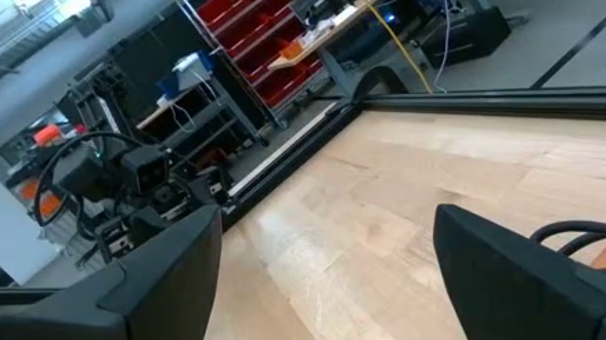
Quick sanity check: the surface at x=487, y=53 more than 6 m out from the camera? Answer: Nope
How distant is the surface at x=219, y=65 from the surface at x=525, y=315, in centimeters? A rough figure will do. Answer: 447 cm
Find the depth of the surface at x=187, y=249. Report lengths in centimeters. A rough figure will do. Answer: 8 cm
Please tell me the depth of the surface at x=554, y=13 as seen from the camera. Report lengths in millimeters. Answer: 2891 mm
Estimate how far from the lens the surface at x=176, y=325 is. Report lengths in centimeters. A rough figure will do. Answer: 7 cm
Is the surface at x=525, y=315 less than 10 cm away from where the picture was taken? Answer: Yep
